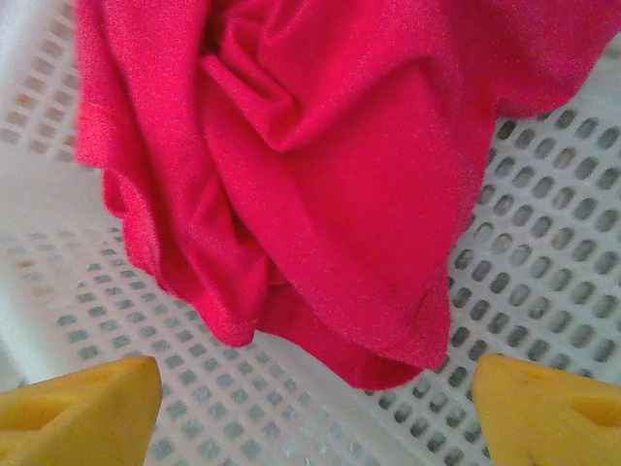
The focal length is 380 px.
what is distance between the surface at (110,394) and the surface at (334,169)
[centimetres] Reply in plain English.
My estimate is 9.0 centimetres.
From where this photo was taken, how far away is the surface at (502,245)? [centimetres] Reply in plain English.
That's 17.8 centimetres.
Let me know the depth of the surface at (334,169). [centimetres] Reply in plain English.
Approximately 12.9 centimetres.
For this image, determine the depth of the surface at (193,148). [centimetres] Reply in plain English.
I'd say 12.6 centimetres.
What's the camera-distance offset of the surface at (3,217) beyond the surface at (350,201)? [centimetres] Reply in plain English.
4.8 centimetres more distance.
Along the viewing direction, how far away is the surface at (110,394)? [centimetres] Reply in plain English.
It's roughly 7.3 centimetres from the lens.
